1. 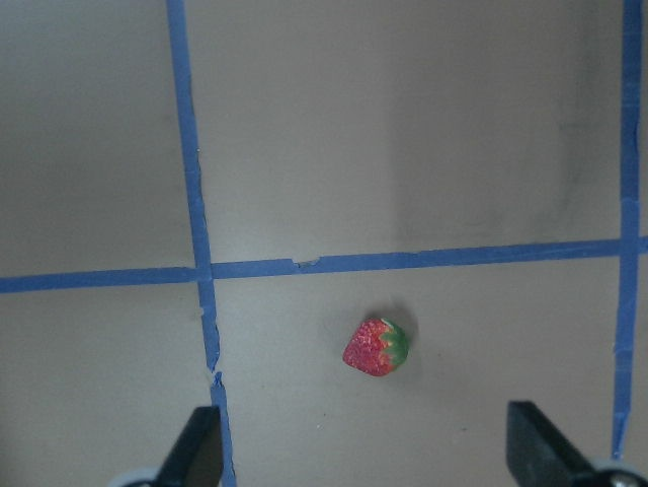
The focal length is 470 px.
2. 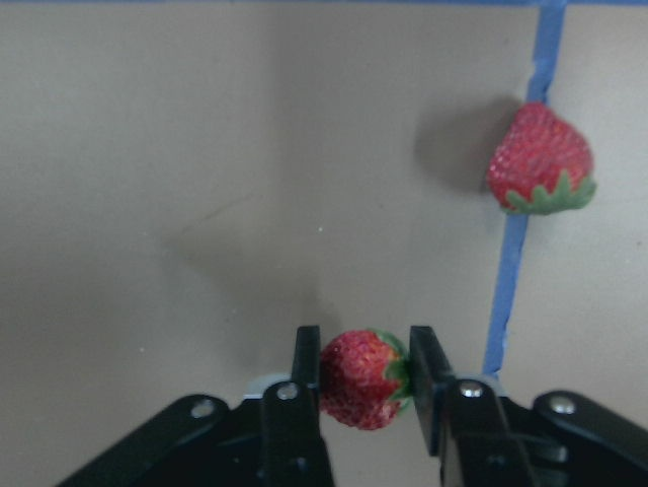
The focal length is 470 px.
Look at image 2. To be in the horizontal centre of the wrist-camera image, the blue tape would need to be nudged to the left.
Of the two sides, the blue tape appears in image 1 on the right.
